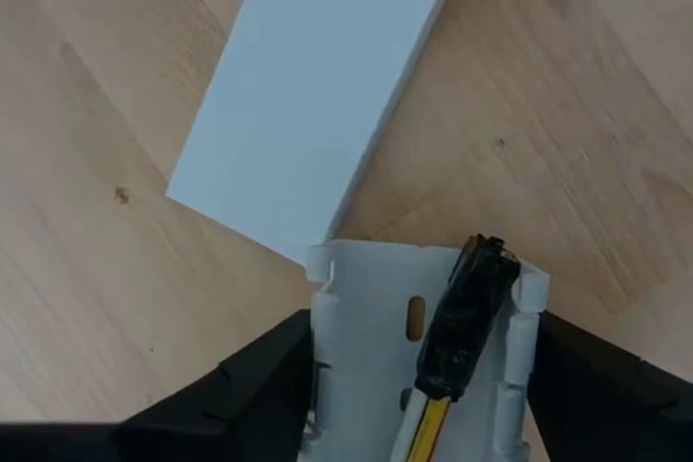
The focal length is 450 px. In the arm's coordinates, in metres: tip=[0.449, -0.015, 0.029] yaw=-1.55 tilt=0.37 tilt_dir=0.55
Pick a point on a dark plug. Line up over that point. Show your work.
Dark plug: pixel (471, 317)
Spot straight below the gripper: (414, 330)
Error right in the picture: about 0.013 m
Error up in the picture: about 0.007 m
Picture right, in the arm's axes = (cos(yaw), sin(yaw)) = (cos(-1.55), sin(-1.55)) = (0.021, -1.000)
Picture up, in the arm's axes = (-sin(yaw), cos(yaw)) = (1.000, 0.021)
Move = error right * picture right + error up * picture up = 0.013 * (0.021, -1.000) + 0.007 * (1.000, 0.021) = (0.007, -0.013) m
New position = tip + move = (0.449, -0.015) + (0.007, -0.013) = (0.456, -0.028) m
Length of the move = sqrt(0.007^2 + (-0.013)^2) = 0.015 m
Lined up before moving (within 0.02 m)? 0.015 < 0.02, so yes
